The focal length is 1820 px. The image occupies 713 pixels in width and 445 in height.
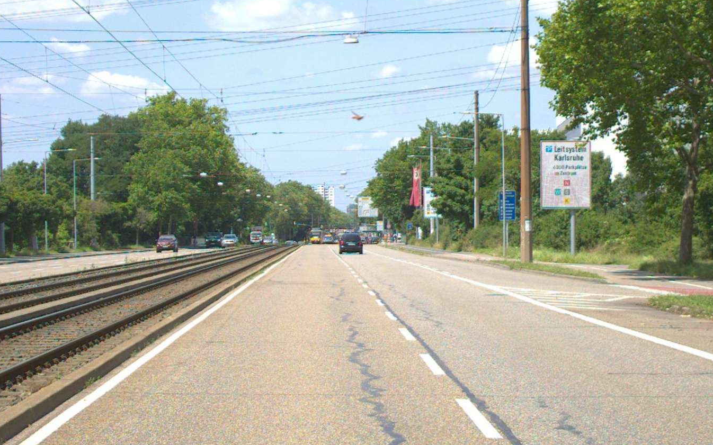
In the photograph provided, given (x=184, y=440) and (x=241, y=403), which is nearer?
(x=184, y=440)

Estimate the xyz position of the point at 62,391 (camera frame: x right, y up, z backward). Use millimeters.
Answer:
(-2827, -1616, -17447)

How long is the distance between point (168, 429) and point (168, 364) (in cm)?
613

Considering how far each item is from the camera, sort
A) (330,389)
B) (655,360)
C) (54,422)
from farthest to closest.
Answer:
1. (655,360)
2. (330,389)
3. (54,422)

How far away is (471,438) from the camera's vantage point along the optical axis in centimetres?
1338

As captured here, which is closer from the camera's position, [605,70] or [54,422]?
[54,422]

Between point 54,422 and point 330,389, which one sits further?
point 330,389

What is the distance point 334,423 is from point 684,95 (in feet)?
177

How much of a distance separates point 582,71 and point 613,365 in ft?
110

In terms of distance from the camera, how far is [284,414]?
1497cm

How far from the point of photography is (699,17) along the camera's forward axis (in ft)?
172

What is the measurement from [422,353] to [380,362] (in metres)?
1.59

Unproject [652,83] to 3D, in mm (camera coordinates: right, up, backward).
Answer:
(10690, 4978, -65653)

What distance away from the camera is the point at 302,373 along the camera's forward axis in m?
19.4

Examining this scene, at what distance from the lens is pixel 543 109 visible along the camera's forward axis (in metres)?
76.9

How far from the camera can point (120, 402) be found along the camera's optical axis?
15618 millimetres

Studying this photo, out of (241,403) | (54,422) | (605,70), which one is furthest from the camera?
(605,70)

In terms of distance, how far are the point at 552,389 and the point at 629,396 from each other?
93cm

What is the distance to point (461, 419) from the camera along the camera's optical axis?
48.1ft

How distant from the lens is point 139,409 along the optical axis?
50.1 ft

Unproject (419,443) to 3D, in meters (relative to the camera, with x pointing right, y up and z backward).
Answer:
(0.45, -1.58, -12.98)

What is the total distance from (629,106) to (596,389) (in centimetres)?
4509

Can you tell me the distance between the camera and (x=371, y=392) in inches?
671
